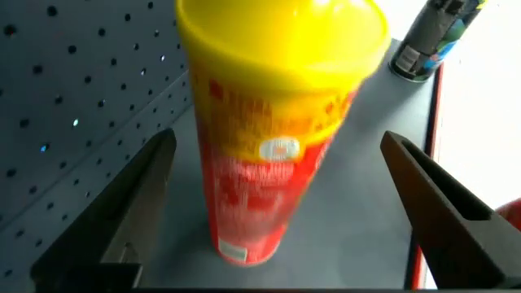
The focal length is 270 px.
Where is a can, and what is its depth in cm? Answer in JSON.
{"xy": [445, 17], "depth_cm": 34.6}
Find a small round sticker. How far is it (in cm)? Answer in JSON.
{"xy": [279, 149], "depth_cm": 10.0}
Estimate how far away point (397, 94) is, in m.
0.399
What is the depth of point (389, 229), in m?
0.260
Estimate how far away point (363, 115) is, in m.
0.366
